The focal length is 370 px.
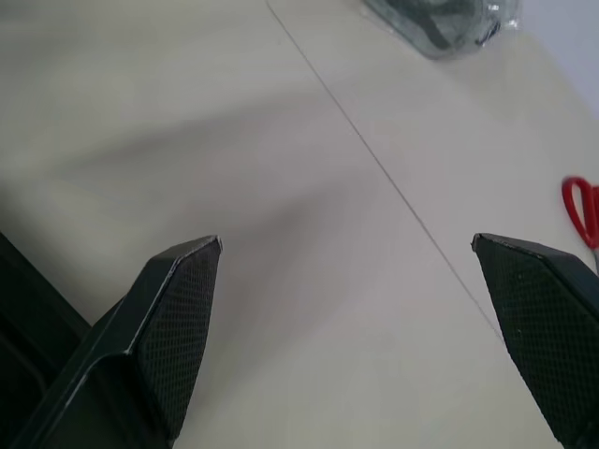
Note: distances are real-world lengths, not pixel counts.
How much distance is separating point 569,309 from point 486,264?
3.3cm

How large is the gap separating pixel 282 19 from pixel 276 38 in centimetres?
2.9

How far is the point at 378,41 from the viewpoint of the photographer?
0.39 meters

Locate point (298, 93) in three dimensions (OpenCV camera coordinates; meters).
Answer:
(0.003, -0.109, 0.306)

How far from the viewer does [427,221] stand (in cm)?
31.5

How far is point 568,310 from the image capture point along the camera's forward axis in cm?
6.3

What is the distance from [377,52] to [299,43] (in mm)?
97

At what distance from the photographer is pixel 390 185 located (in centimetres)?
31.3

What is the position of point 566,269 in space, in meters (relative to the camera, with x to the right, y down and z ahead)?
(0.051, 0.008, 0.068)

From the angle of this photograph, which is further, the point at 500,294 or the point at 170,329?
the point at 500,294

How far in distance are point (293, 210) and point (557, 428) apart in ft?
0.66

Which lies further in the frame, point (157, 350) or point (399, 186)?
point (399, 186)

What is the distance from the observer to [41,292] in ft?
0.54

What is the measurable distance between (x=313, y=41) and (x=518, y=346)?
328 mm

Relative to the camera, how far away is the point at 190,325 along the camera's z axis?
0.251 ft

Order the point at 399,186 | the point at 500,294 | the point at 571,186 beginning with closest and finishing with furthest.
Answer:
the point at 500,294
the point at 399,186
the point at 571,186

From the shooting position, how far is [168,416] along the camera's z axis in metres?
0.07

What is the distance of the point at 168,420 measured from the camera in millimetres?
66

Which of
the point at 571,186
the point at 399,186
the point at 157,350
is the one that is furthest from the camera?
the point at 571,186

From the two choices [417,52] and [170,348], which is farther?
[417,52]

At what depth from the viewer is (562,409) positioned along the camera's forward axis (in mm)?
66

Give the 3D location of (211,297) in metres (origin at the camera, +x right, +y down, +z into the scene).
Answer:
(-0.021, 0.019, 0.094)

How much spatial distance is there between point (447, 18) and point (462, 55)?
47 millimetres
